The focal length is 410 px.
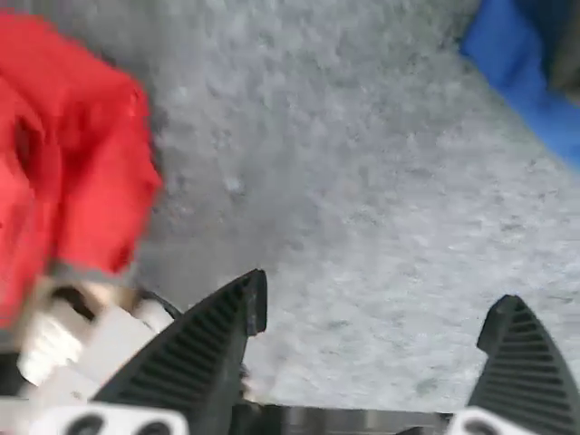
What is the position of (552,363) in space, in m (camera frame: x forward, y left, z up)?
(0.089, -0.058, -0.032)

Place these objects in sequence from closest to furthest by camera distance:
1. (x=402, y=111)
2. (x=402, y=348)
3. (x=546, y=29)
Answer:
1. (x=546, y=29)
2. (x=402, y=111)
3. (x=402, y=348)

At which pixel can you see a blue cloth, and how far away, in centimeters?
[526,72], 16.5 centimeters

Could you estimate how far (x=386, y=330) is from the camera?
9.69 inches

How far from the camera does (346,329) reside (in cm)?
24.7

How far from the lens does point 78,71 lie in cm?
17.5

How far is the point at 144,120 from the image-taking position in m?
0.19

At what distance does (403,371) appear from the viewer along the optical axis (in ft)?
0.85

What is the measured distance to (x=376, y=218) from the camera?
0.21 m

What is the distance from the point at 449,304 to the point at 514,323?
139mm

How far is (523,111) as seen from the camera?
0.574ft

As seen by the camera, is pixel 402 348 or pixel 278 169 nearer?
pixel 278 169

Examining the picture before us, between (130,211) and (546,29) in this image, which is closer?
(546,29)

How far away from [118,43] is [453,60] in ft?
0.48

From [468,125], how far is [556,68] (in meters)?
0.04

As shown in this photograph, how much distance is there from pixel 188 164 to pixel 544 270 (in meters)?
0.20

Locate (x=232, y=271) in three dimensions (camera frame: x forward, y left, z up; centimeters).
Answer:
(23.4, 3.0, -3.3)

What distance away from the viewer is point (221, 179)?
0.686ft
